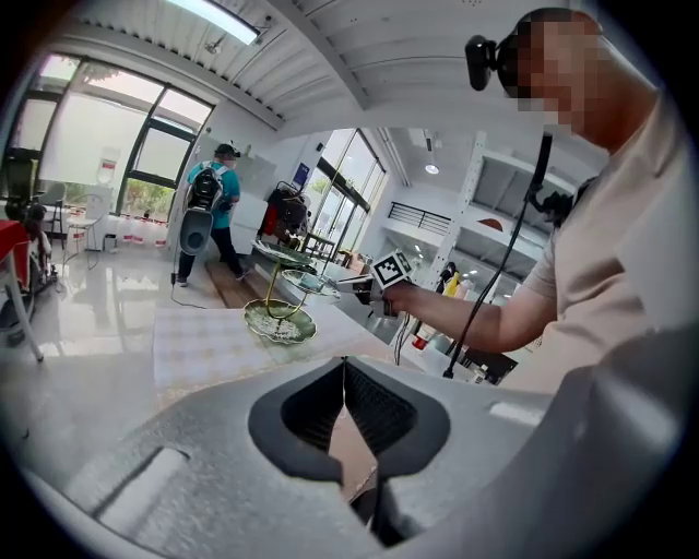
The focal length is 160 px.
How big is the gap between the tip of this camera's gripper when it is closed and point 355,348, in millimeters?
558

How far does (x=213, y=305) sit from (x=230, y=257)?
2.121 ft

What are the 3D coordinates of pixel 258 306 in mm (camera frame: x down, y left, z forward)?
(105, 310, 541)

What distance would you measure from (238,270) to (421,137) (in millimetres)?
6031

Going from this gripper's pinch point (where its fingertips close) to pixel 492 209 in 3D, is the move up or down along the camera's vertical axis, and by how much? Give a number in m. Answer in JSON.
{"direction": "up", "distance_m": 0.580}

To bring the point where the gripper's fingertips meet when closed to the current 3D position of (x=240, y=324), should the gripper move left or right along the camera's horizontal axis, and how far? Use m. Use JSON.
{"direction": "left", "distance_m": 0.341}

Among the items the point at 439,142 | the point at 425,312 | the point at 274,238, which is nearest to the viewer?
the point at 425,312

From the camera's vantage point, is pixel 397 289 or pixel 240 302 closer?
pixel 397 289

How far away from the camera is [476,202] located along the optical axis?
1.042 meters

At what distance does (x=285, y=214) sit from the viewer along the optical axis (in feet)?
9.473

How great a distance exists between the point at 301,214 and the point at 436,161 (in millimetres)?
5205

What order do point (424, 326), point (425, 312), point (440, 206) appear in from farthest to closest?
1. point (440, 206)
2. point (424, 326)
3. point (425, 312)

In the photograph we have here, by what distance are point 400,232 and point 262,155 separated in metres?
5.429

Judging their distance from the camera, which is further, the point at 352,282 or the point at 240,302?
the point at 240,302

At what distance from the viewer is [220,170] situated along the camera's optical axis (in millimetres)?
1322

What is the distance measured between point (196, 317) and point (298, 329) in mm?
333

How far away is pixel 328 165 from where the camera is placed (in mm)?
4016

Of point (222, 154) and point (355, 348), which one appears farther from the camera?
point (222, 154)

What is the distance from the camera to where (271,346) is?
1.450 ft

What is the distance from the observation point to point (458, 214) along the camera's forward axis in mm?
651

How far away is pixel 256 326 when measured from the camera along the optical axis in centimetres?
45.1

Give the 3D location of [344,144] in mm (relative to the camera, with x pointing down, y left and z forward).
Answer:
(-3864, 41, 4086)

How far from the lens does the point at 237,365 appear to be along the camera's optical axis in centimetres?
32.6

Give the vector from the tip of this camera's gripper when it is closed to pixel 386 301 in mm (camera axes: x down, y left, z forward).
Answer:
(8, -89, 282)

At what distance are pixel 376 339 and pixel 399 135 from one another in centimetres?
637.9

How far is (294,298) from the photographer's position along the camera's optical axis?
2.003 meters

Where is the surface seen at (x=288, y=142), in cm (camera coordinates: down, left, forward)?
(-274.1, 116.2, 273.2)
